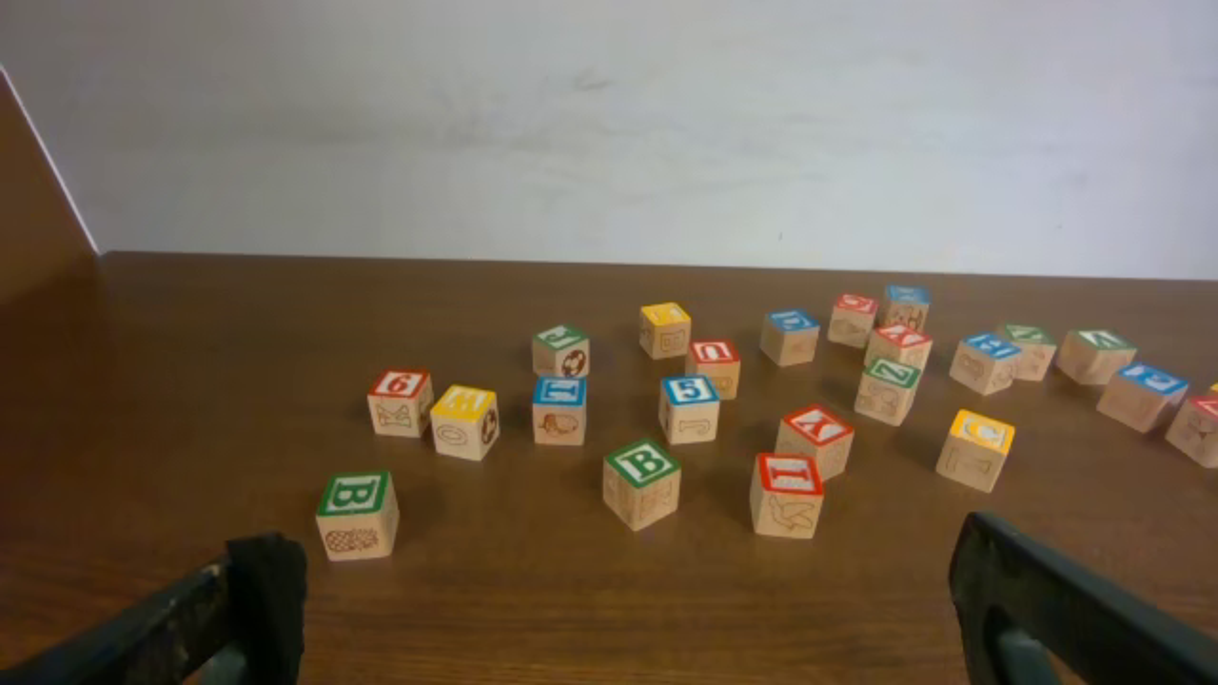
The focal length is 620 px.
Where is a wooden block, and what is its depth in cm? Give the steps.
Pixel: (356, 512)
Opposite edges: (354, 475), (361, 558)
Apparent size = sqrt((361 - 354)^2 + (558 - 475)^2) = 83 px
Actual size ≈ 4.0 cm
Distance = focal length * actual size / apparent size = 620 * 4.0 / 83 = 29.9 cm
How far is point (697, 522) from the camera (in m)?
0.327
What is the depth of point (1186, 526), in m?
0.330
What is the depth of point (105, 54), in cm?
53.8
